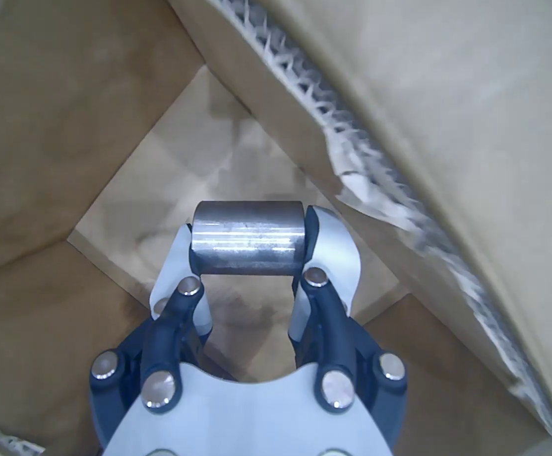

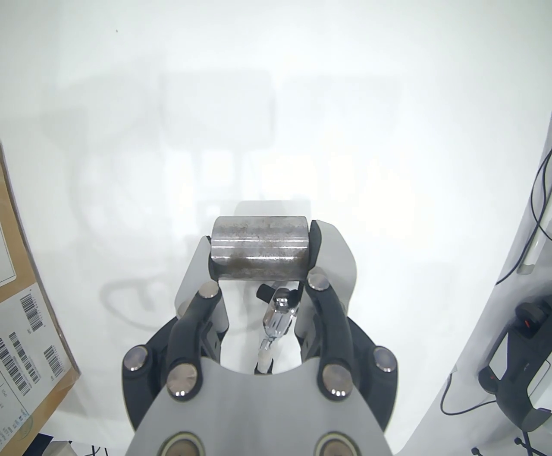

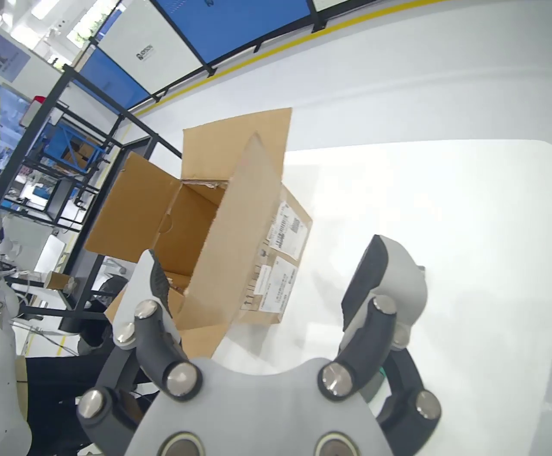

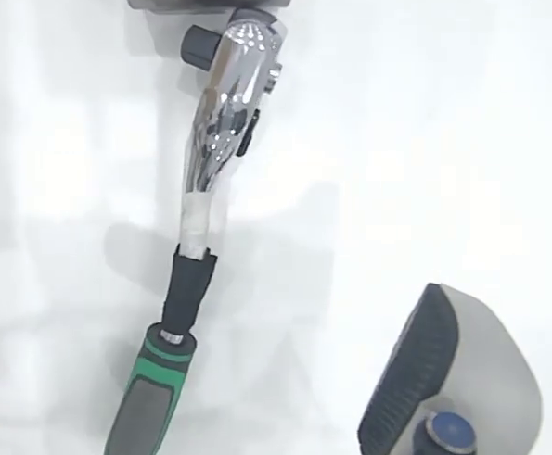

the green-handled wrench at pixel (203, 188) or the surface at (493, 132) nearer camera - The green-handled wrench at pixel (203, 188).
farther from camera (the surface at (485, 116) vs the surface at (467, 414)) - The surface at (485, 116).
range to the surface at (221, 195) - 7.2 inches.
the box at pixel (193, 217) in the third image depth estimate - 22.0 inches.
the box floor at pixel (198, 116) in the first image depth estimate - 7.8 inches.
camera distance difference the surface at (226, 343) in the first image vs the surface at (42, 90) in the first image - 7.4 inches.
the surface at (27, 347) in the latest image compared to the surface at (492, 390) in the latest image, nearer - The surface at (492, 390) in the latest image.
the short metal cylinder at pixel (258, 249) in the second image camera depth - 4.4 inches.
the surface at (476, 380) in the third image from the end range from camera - 43.5 inches.
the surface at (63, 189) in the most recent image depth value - 6.8 inches.
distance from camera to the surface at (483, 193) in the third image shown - 12.5 inches.
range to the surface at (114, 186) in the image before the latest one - 16.4 inches.
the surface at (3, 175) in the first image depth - 4.0 inches.
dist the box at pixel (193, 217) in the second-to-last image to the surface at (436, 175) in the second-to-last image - 21.7 inches.
